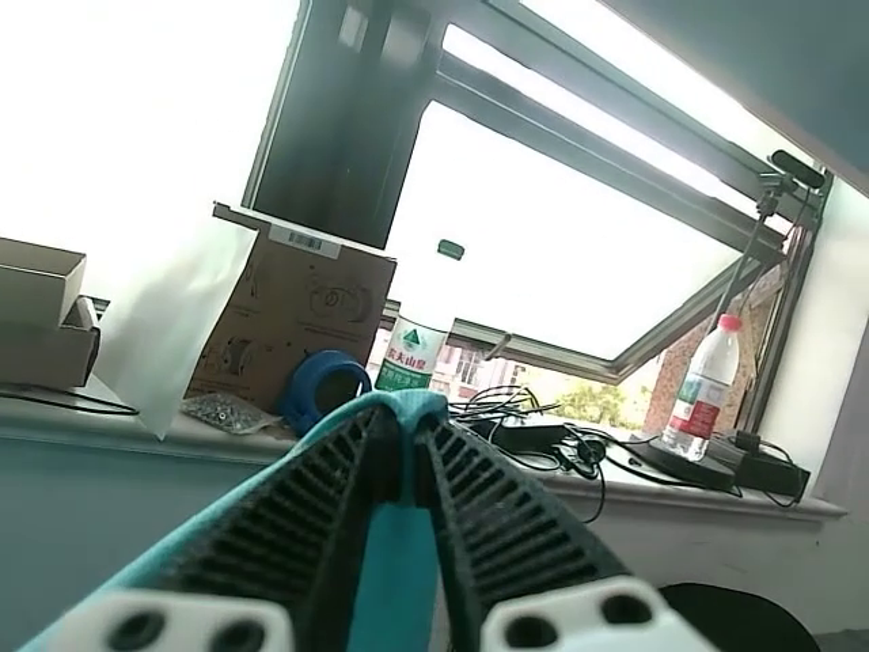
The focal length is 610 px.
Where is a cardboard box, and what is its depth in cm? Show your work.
Position in the image: (308, 295)
Edge pixels: (269, 411), (306, 229)
Span in pixels = sqrt((306 - 269)^2 + (411 - 229)^2) = 186 px
Physical span ≈ 19.8 cm
Depth = focal length * physical span / span in pixels = 610 * 19.8 / 186 = 64.9 cm
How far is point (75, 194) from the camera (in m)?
0.750
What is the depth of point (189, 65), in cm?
77.2
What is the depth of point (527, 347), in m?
1.182
